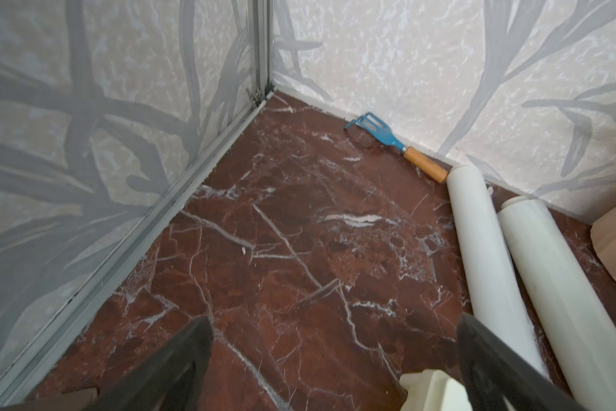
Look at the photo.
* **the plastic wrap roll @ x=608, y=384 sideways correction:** 291 mm right
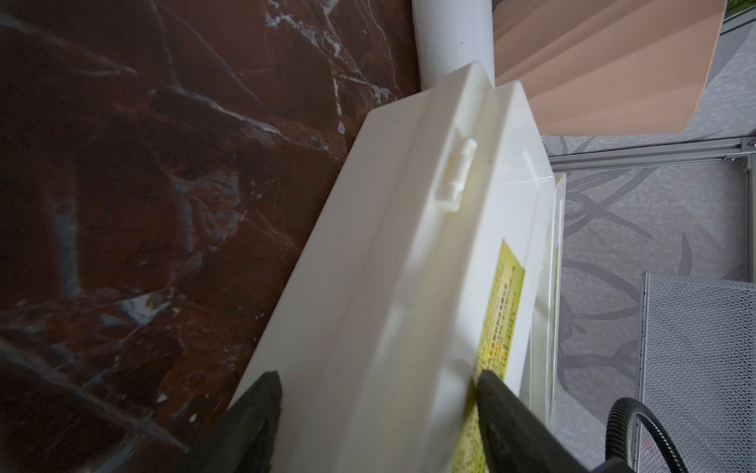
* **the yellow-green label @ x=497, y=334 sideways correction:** 48 mm right
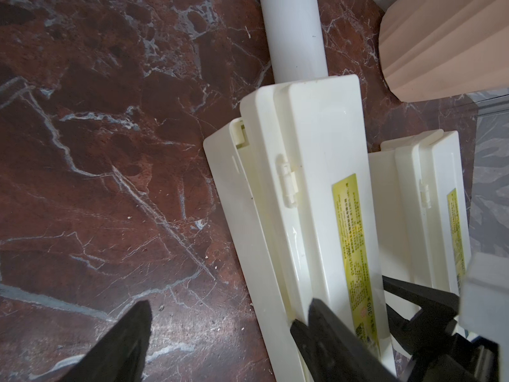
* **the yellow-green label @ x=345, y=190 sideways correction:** 88 mm right
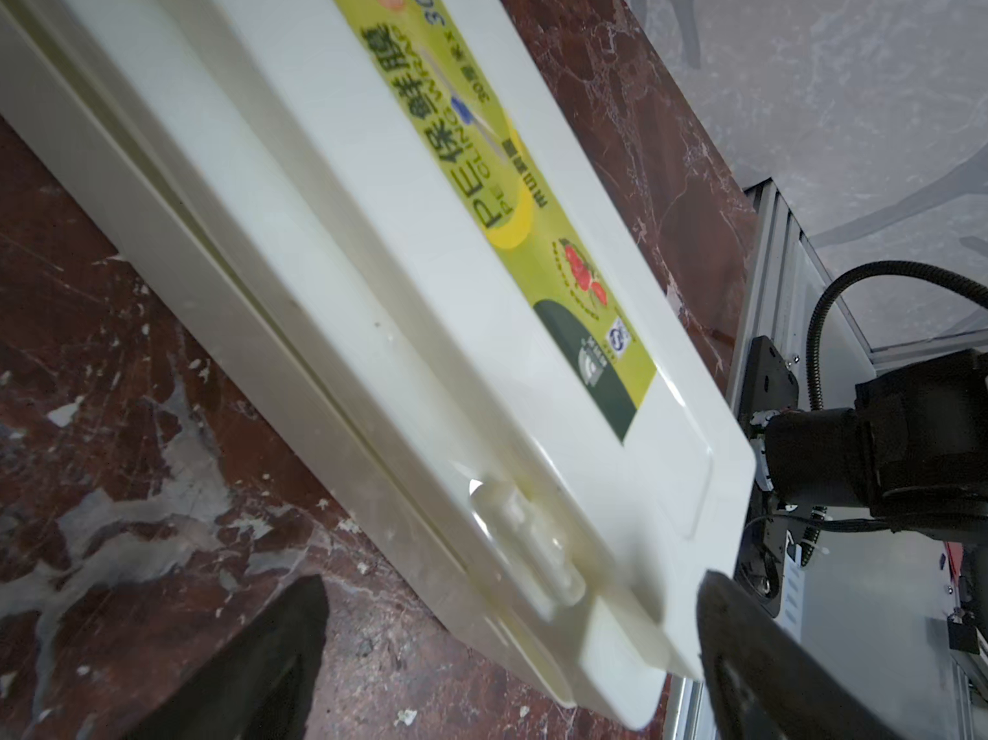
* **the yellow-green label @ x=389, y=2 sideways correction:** 27 mm left
